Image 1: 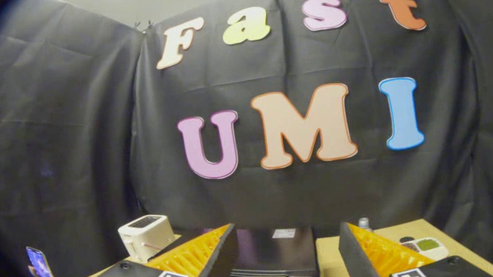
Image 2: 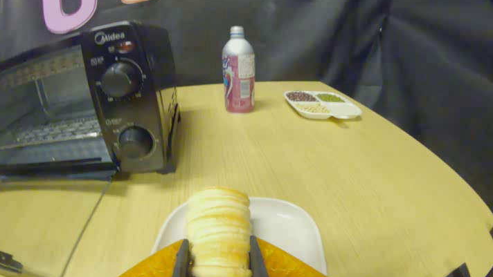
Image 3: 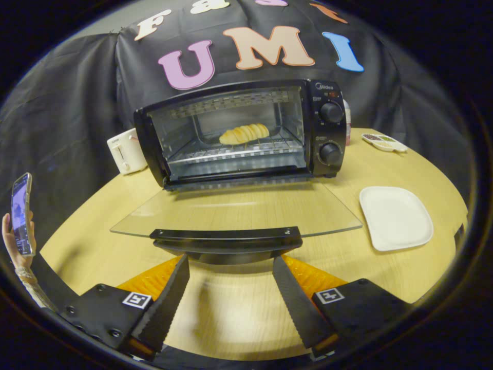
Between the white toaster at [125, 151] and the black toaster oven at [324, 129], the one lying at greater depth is the white toaster.
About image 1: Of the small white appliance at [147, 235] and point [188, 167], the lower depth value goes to the small white appliance at [147, 235].
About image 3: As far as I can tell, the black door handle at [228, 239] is 0.120m from the camera.
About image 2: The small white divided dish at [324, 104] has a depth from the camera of 0.469m.
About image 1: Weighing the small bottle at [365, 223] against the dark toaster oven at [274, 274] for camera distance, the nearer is the dark toaster oven.
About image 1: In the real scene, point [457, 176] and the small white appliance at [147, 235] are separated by 1.215m, point to point.
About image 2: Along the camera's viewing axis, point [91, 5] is 0.481m out.
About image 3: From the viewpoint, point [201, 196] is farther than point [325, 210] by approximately 0.067m.
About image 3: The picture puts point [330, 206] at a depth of 0.237m.
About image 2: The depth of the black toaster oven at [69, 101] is 0.339m.
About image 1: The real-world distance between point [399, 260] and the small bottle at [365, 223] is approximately 0.457m.
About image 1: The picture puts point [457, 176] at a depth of 0.539m.
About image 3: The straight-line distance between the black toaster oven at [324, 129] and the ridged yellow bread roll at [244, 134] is 0.153m.
